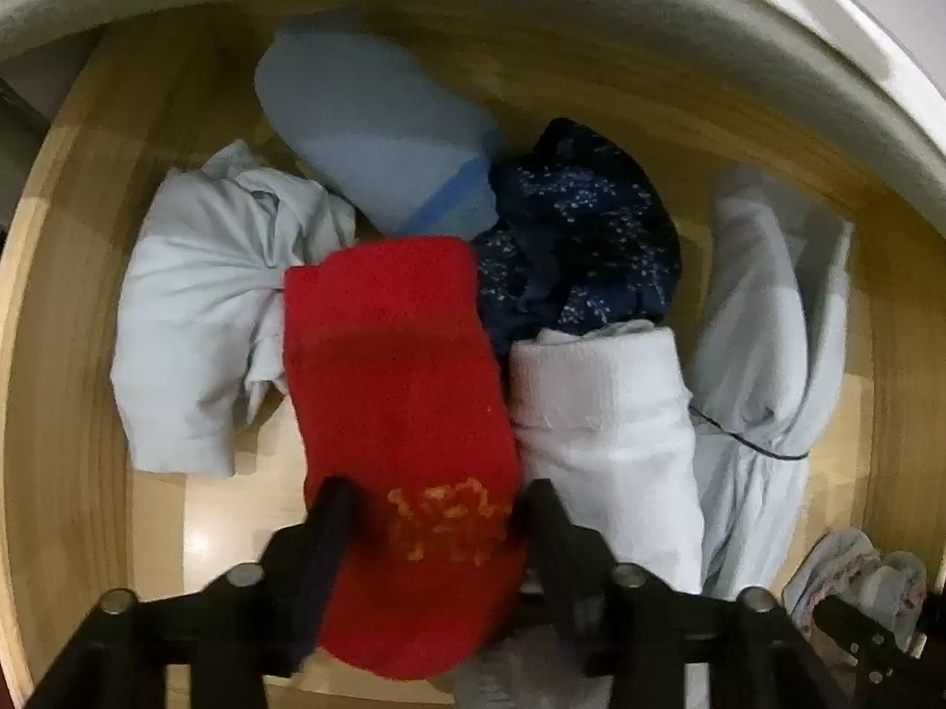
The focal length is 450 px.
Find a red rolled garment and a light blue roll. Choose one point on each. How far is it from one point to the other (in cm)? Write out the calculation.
Red rolled garment: pixel (400, 389), depth: about 11.1 cm
Light blue roll: pixel (370, 146), depth: about 13.0 cm
Offset across the image: about 7.6 cm
Depth offset = 13.0 - 11.1 = 1.9 cm
Straight-line distance = sqrt(offset across the image^2 + depth offset^2) = sqrt(7.6^2 + 1.9^2) = 7.8 cm
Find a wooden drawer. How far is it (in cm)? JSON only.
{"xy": [68, 375], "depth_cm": 11.0}
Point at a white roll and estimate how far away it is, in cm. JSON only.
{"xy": [606, 419], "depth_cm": 12.0}
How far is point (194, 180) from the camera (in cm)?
12.5
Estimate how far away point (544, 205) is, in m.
0.141
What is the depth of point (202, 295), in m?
0.120
